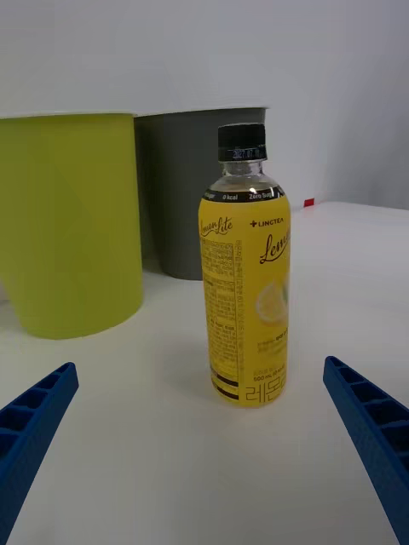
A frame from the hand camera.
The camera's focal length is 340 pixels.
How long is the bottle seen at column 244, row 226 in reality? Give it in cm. Around 20.3 cm long.
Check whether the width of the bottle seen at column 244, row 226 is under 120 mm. Yes.
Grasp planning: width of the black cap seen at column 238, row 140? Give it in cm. I'd estimate 2.8 cm.
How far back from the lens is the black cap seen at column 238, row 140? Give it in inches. 7.9 in or so.
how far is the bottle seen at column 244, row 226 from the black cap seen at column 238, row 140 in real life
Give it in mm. 51 mm
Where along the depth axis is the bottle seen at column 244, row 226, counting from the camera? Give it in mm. Approximately 205 mm.
